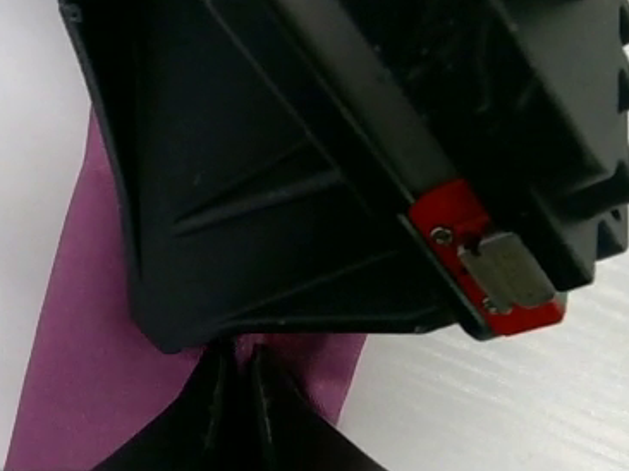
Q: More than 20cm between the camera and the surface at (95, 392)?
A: no
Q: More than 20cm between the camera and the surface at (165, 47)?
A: no
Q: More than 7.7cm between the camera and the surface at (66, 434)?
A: yes
